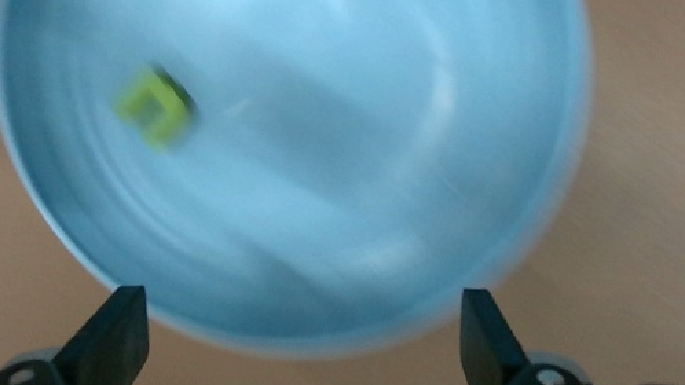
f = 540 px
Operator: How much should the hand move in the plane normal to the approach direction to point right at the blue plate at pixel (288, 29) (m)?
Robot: 0.007 metres to the left; 0.091 metres up
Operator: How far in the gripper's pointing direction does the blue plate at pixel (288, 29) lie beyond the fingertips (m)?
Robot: ~0.036 metres
